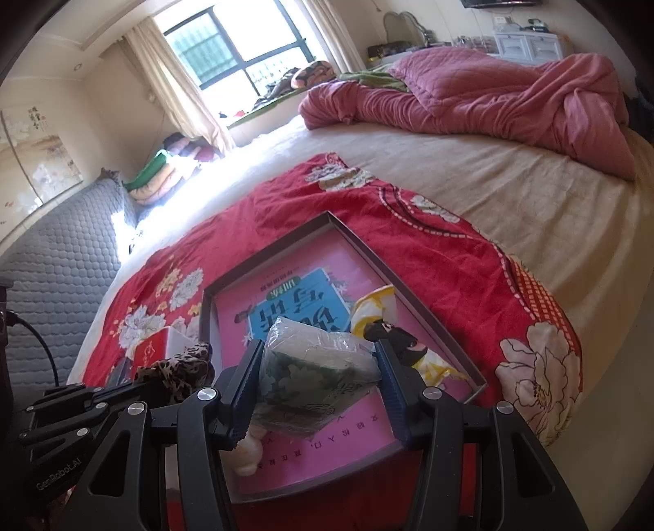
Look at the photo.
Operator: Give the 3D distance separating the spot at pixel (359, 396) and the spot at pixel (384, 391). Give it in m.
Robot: about 0.015 m
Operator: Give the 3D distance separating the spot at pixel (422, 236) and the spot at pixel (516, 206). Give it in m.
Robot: about 0.144 m
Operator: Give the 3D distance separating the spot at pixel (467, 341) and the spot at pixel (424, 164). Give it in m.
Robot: about 0.357 m
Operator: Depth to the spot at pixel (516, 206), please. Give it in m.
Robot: about 0.244 m
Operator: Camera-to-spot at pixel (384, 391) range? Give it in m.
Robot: about 0.095 m
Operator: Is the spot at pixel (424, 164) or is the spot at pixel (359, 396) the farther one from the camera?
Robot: the spot at pixel (424, 164)
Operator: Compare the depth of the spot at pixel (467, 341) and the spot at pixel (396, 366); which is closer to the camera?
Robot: the spot at pixel (396, 366)
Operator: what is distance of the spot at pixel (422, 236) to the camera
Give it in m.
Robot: about 0.276 m
